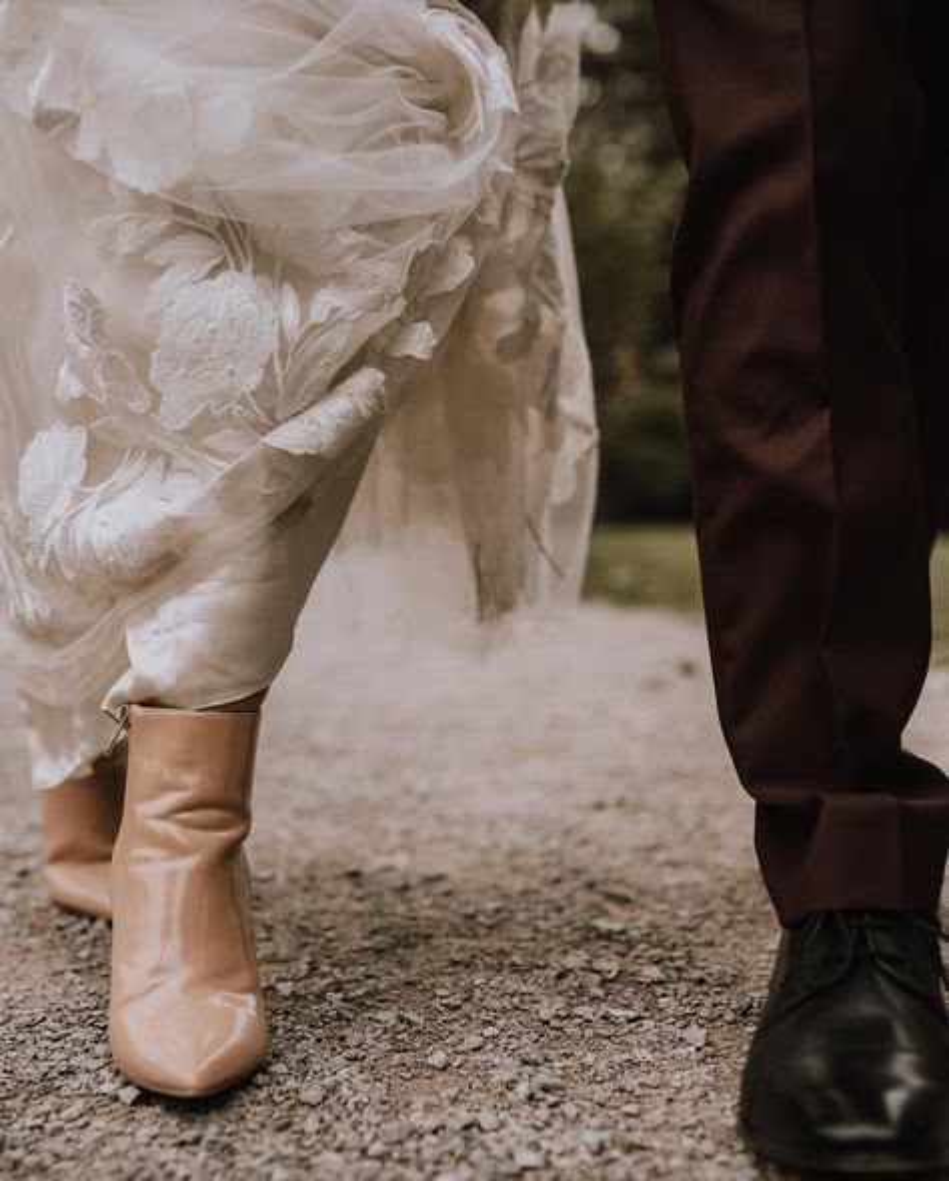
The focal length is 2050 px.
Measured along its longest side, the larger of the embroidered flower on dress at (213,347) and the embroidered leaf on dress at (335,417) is the embroidered flower on dress.
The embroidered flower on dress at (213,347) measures 66 millimeters across.
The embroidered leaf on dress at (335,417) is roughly 31 millimeters across.
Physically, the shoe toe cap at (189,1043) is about 86 millimeters in length.
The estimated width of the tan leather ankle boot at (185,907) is 76 millimeters.
